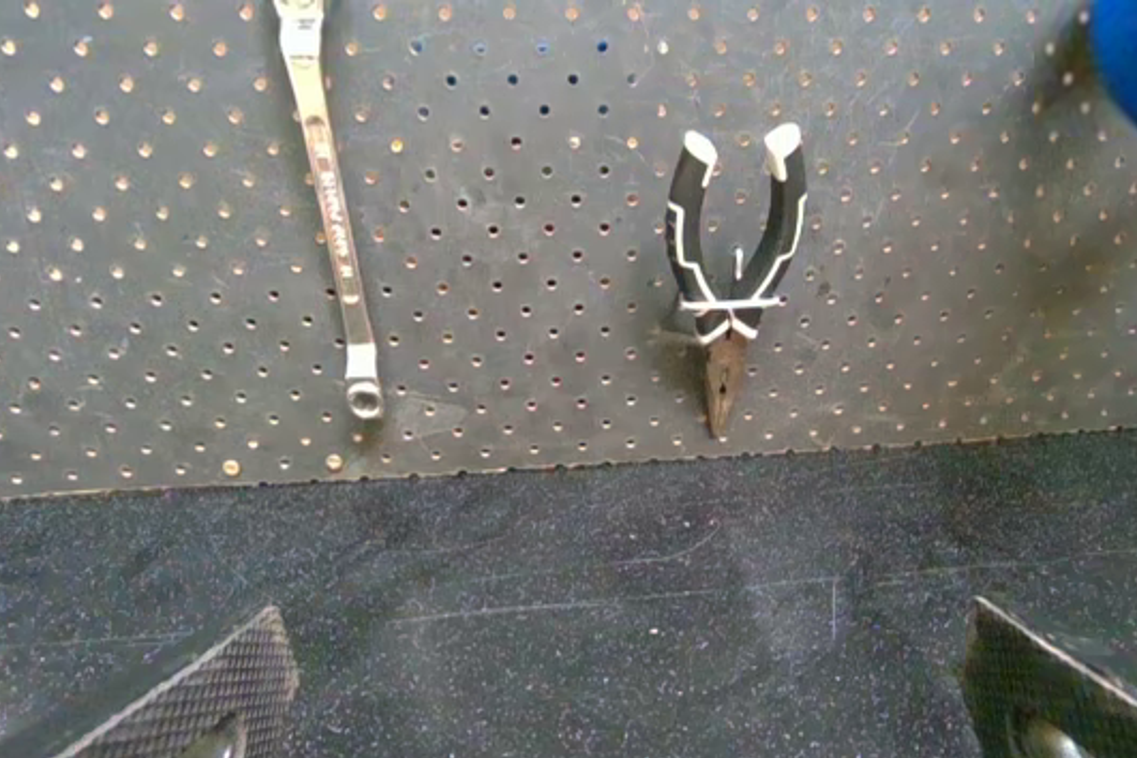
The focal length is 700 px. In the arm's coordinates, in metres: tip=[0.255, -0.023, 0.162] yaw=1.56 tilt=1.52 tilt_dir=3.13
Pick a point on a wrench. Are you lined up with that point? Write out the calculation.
Wrench: pixel (332, 204)
Going straight down, the gripper lands: below the image
Gap right in the image: about -0.129 m
Gap up in the image: about 0.232 m
Image right, in the arm's axes = (cos(yaw), sin(yaw)) = (cos(1.56), sin(1.56)) = (0.011, 1.000)
Image up, in the arm's axes = (-sin(yaw), cos(yaw)) = (-1.000, 0.011)
Move = gap right * image right + gap up * image up = -0.129 * (0.011, 1.000) + 0.232 * (-1.000, 0.011) = (-0.233, -0.126) m
New position = tip + move = (0.255, -0.023) + (-0.233, -0.126) = (0.022, -0.149) m
Length of the move = sqrt((-0.233)^2 + (-0.126)^2) = 0.265 m
Lined up (within 0.02 m)? 0.265 >= 0.02, so no
